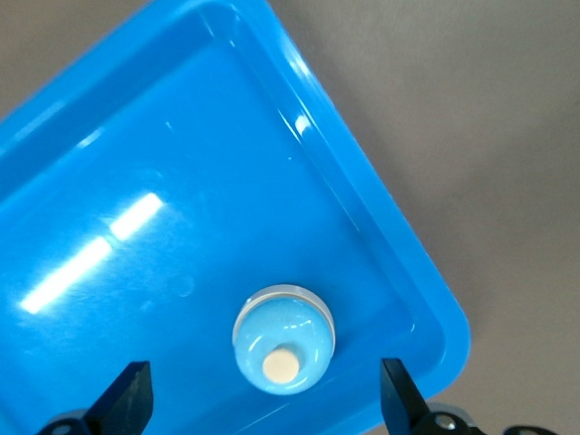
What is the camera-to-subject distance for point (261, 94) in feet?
0.76

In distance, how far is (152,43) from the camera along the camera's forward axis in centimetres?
20.3

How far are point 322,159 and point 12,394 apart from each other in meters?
0.27

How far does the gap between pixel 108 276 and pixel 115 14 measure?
161mm

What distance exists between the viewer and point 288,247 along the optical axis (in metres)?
0.25

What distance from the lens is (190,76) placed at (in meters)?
0.23

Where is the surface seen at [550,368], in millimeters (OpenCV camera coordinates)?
(171, 99, 251)

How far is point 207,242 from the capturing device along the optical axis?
9.74 inches

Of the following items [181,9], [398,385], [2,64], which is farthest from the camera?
[2,64]

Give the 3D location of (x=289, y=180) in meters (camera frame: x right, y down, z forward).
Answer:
(0.000, -0.022, 0.239)

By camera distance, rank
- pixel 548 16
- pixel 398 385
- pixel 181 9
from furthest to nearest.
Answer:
1. pixel 548 16
2. pixel 181 9
3. pixel 398 385

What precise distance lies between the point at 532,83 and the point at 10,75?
1.031ft

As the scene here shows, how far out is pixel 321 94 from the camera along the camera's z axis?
7.96 inches

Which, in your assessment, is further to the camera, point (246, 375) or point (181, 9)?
point (246, 375)

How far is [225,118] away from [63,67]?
0.345 ft

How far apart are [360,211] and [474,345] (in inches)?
4.84

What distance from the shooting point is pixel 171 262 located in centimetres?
25.0

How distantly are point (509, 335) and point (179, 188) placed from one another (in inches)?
9.09

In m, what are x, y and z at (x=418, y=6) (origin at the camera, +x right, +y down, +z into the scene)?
(0.073, -0.120, 0.223)

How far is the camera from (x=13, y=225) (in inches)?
9.79

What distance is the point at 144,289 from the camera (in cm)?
25.4

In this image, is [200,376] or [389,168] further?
[200,376]
